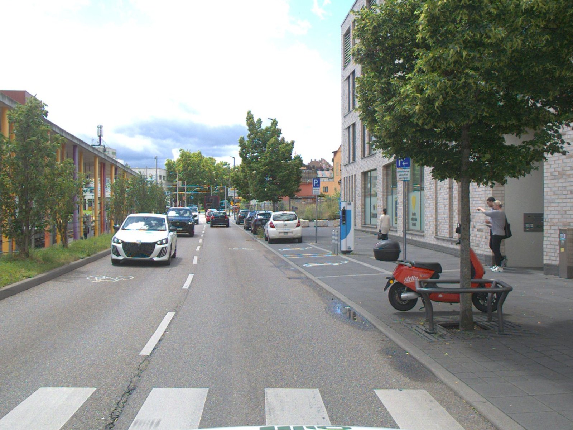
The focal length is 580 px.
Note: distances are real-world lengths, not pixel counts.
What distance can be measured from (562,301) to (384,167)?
22606 mm

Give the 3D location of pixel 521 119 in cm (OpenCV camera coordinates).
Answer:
(303, -117, 752)

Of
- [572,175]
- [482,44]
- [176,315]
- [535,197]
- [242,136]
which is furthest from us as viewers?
[242,136]

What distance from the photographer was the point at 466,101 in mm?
6994

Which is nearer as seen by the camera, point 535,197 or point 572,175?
point 572,175

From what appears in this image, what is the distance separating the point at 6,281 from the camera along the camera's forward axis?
35.4 ft

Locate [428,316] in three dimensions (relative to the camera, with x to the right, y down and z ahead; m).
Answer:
(1.99, 1.36, 8.14)

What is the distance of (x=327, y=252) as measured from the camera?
21.4 meters

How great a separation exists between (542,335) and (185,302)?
19.0 ft

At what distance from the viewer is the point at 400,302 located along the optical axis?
9.26m

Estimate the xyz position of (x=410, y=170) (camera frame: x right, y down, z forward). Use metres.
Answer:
(3.16, -1.09, 14.78)

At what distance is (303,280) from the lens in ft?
45.2

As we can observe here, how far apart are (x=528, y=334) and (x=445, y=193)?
522 inches

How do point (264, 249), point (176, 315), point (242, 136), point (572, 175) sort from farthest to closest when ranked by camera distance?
point (242, 136) > point (264, 249) > point (572, 175) > point (176, 315)

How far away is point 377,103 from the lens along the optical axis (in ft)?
26.2

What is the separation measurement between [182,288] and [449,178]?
6264 mm

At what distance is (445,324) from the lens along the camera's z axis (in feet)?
26.8

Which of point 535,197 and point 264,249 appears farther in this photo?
point 264,249

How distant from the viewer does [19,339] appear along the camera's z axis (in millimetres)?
6977

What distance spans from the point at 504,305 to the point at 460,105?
340 centimetres

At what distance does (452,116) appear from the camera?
22.6 ft

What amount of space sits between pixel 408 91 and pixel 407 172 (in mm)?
7785

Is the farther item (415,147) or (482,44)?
(415,147)
